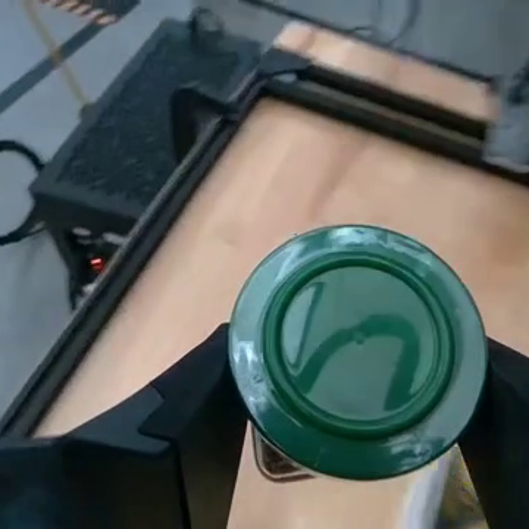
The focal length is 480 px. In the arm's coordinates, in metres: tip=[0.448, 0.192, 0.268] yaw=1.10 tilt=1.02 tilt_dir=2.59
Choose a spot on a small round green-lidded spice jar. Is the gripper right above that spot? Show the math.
Small round green-lidded spice jar: pixel (357, 348)
Where the gripper would land: (344, 352)
Offset right in the picture ≈ -0.004 m
Offset up in the picture ≈ -0.014 m
Picture right, in the arm's axes = (cos(yaw), sin(yaw)) = (cos(1.10), sin(1.10)) = (0.454, 0.891)
Picture up, in the arm's axes = (-sin(yaw), cos(yaw)) = (-0.891, 0.454)
Move = offset right × picture right + offset up × picture up = -0.004 × (0.454, 0.891) + (-0.014) × (-0.891, 0.454) = (0.011, -0.010) m
Target = tip + move = (0.448, 0.192) + (0.011, -0.010) = (0.459, 0.182) m
Distance to move = √(0.011² + (-0.010)²) = 0.015 m
Lined up (within 0.02 m)? 0.015 < 0.02, so yes
